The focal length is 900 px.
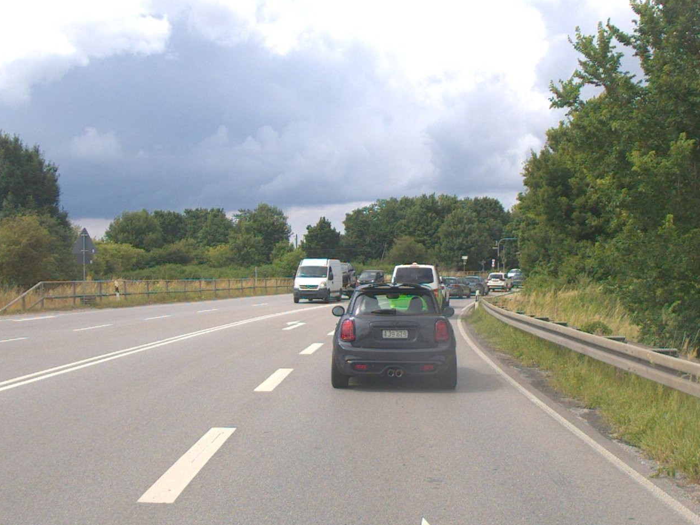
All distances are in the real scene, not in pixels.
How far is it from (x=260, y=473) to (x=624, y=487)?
109 inches

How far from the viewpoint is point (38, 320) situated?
30.6 metres

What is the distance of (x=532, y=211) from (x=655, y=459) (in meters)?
42.9

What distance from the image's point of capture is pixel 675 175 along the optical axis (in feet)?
47.2

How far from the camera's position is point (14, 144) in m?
75.1

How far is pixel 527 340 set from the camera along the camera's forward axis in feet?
58.8

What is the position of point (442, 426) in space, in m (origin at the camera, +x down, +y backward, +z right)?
(1.60, -9.18, 0.95)

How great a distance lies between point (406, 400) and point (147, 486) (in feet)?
16.5

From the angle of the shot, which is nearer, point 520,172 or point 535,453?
point 535,453

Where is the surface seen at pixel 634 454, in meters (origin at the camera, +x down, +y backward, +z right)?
(1.59, -7.77, 2.47)

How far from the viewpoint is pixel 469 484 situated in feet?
21.7

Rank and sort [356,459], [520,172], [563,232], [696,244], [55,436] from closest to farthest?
[356,459] < [55,436] < [696,244] < [563,232] < [520,172]

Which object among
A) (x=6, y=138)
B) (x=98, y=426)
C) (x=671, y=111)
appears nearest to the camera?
(x=98, y=426)

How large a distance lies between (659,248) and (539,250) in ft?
103

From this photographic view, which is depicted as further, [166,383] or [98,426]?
[166,383]

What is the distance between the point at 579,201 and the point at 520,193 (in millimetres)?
5308

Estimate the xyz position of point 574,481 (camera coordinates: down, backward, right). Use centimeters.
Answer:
(158, -676, 170)

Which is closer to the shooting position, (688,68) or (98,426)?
(98,426)

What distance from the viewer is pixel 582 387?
11.7 meters

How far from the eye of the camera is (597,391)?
1102cm

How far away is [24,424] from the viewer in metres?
9.10

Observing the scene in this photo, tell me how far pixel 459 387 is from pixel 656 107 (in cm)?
803

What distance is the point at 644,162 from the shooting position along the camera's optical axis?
14034mm
